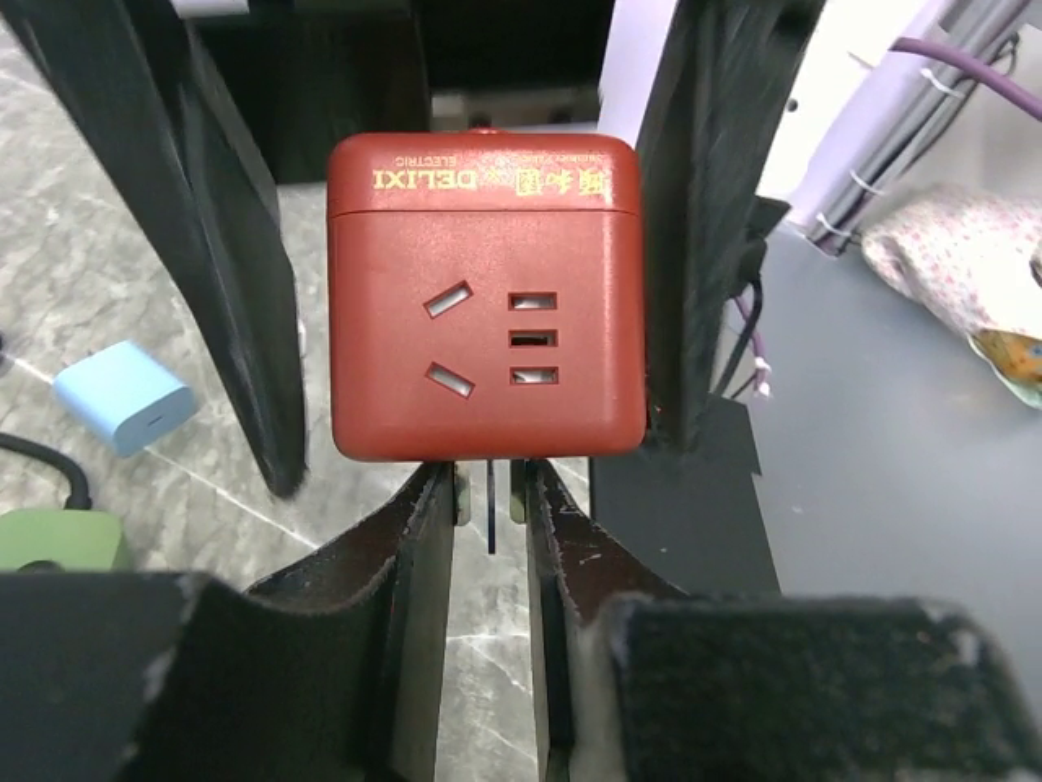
Query: Need the closer of the green power strip @ column 38, row 538 and the dark red cube adapter to the camera.
Result: The dark red cube adapter
Query: Tell me the width of the dark red cube adapter in the real world.
Result: 5.4 cm
